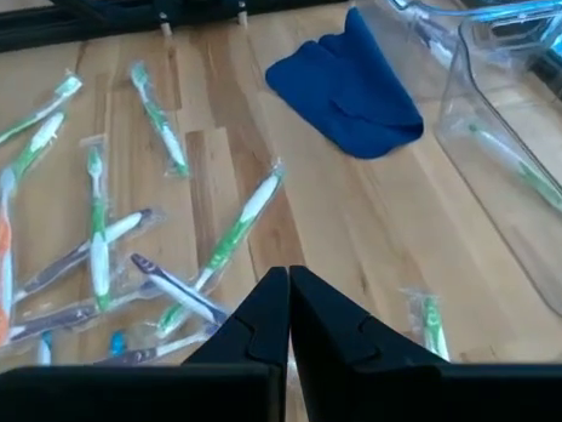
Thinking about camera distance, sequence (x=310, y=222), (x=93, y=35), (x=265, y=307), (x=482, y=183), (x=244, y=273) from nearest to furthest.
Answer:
(x=265, y=307)
(x=244, y=273)
(x=310, y=222)
(x=482, y=183)
(x=93, y=35)

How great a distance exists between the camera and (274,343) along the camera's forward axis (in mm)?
63

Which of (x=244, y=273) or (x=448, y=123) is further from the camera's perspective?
(x=448, y=123)

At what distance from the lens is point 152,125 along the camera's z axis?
41.9cm

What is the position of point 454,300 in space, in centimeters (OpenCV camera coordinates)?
(13.0, 6.7, 30.2)

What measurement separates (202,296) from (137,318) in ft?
0.183

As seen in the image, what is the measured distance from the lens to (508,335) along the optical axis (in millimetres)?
287

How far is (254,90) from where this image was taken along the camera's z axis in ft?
1.488

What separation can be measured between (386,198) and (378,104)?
122mm

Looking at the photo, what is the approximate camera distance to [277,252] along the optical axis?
12.81 inches

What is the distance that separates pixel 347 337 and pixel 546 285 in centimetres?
31.3

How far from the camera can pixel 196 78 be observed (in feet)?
1.533

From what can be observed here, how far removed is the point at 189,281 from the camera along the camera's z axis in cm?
30.8

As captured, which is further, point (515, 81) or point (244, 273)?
point (515, 81)

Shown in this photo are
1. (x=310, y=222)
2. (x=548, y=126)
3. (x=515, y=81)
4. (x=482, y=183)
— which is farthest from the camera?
(x=515, y=81)

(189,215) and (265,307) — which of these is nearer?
(265,307)

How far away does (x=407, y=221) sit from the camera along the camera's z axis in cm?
34.5

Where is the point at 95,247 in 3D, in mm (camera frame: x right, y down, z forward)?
(-150, 30, 307)

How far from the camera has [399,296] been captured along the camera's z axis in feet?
0.994

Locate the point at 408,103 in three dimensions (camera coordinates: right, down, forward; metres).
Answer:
(0.133, -0.112, 0.419)

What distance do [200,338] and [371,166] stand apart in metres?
0.222

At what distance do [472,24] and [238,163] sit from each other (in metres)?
0.242

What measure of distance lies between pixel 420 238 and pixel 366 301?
0.077 meters
